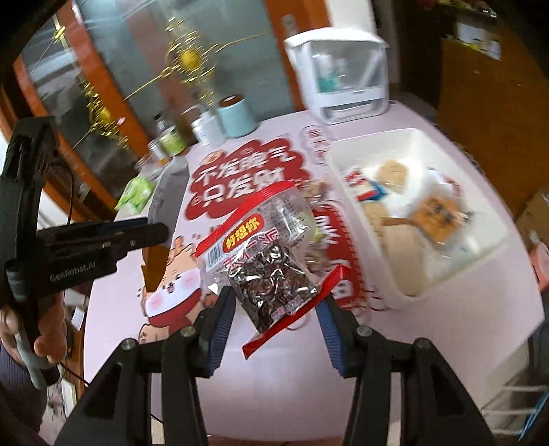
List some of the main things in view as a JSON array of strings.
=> ["black gripper", "food packet", "white bin", "table", "patterned table runner", "white container with clear panels", "gold garland"]
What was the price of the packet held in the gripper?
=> Can't tell from the photo.
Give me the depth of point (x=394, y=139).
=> 36.3 cm
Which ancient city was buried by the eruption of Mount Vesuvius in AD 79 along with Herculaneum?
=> Pompeii was buried by that eruption.
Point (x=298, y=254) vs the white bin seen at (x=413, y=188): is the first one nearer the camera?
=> yes
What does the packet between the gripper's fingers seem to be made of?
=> It seems to be made of thin, partly clear plastic.
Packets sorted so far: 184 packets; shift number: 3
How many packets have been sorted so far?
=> 184 packets
